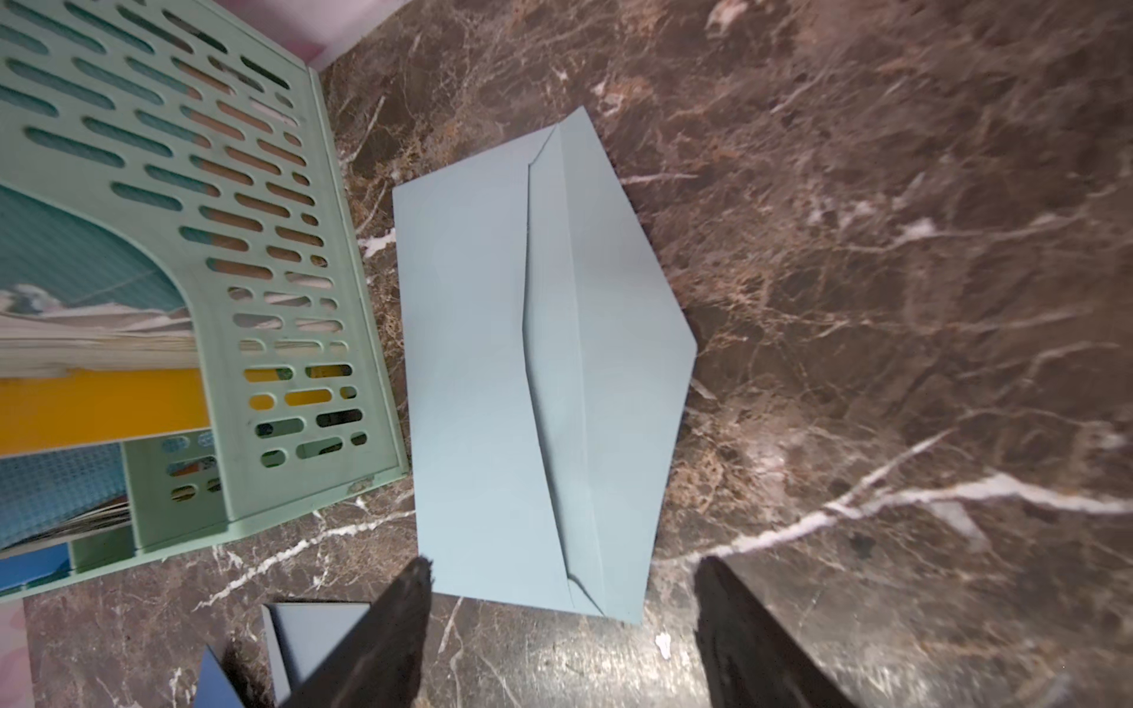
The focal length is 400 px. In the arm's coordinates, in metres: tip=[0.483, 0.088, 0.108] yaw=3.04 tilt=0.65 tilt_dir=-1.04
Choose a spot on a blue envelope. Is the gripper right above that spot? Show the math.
Blue envelope: at (552, 345)
Spot straight below the gripper: (645, 488)
Gap right in the picture ≈ -0.046 m
Gap up in the picture ≈ 0.060 m
Picture right, in the arm's axes = (cos(yaw), sin(yaw)) = (cos(3.04), sin(3.04)) = (-0.995, 0.101)
Picture up, in the arm's axes = (-sin(yaw), cos(yaw)) = (-0.101, -0.995)
Move = gap right · picture right + gap up · picture up = -0.046 · (-0.995, 0.101) + 0.060 · (-0.101, -0.995) = (0.040, -0.064) m
Goal = tip + move = (0.483, 0.088) + (0.040, -0.064) = (0.523, 0.024) m
Distance to move = √(0.040² + (-0.064)²) = 0.075 m
Lined up (within 0.02 m)? 0.075 ≥ 0.02, so no
